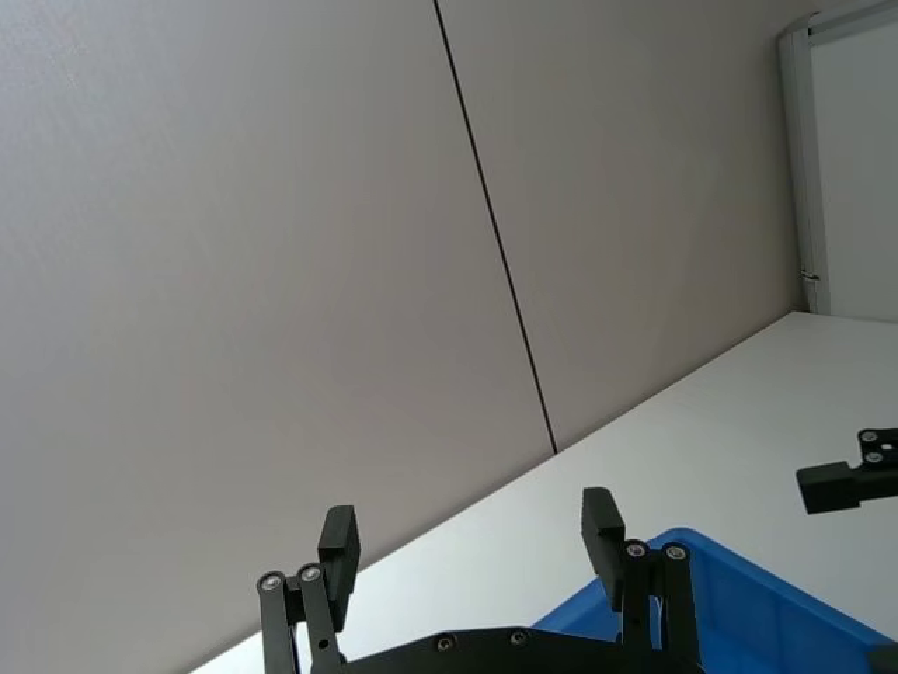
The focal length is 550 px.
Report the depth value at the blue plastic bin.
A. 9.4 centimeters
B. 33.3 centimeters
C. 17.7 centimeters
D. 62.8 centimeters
B.
